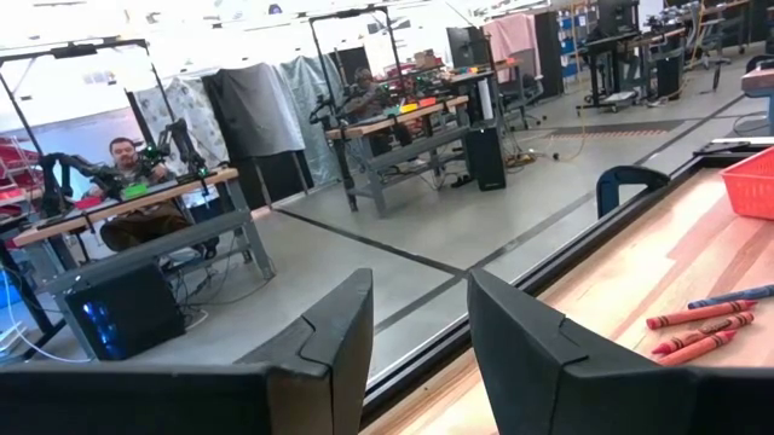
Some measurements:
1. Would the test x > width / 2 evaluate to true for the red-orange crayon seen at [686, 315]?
yes
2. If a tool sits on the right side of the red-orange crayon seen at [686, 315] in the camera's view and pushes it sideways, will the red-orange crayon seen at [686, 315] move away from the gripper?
no
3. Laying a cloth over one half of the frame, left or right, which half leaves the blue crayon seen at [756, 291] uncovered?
left
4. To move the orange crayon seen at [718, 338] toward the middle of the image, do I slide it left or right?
left
